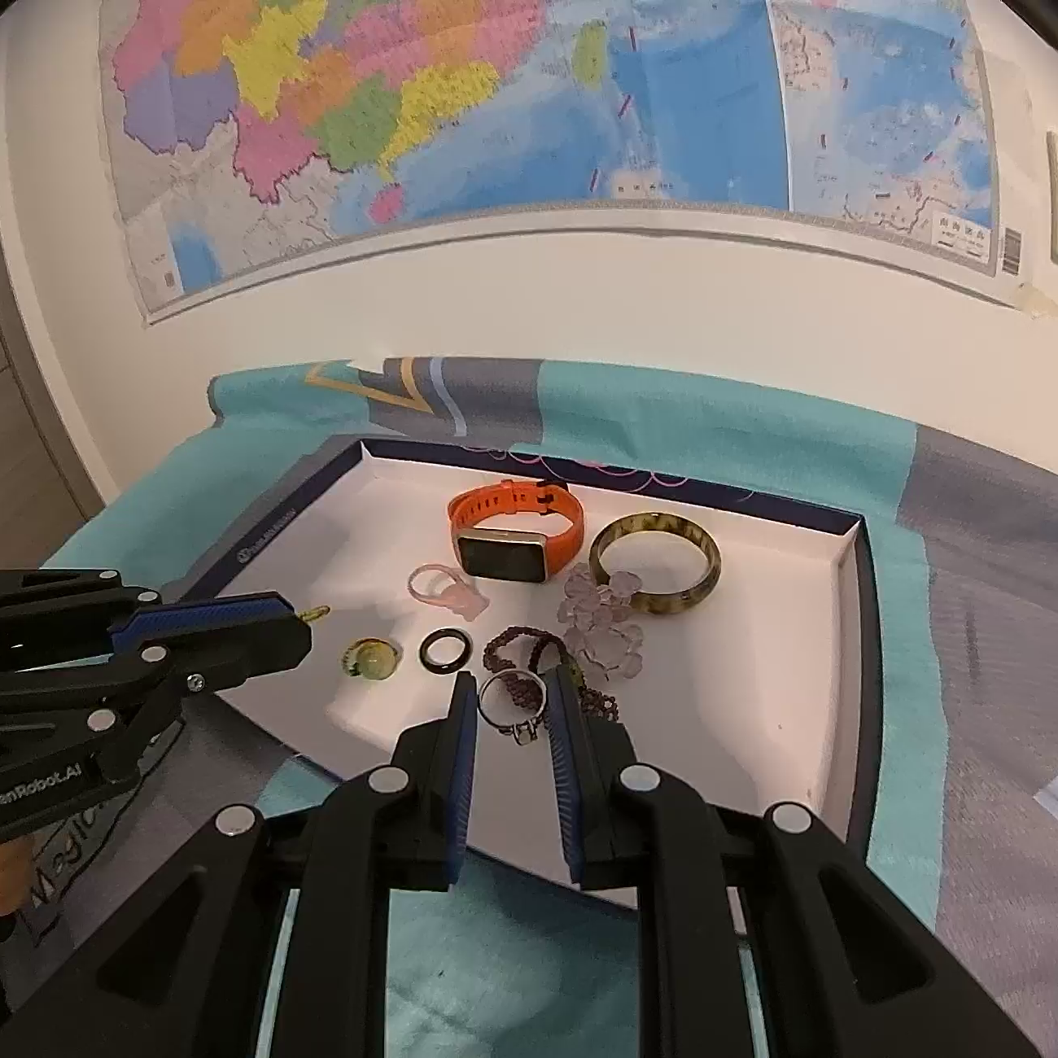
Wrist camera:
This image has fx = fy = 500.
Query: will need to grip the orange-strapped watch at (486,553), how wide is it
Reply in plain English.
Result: That'd be about 61 mm.
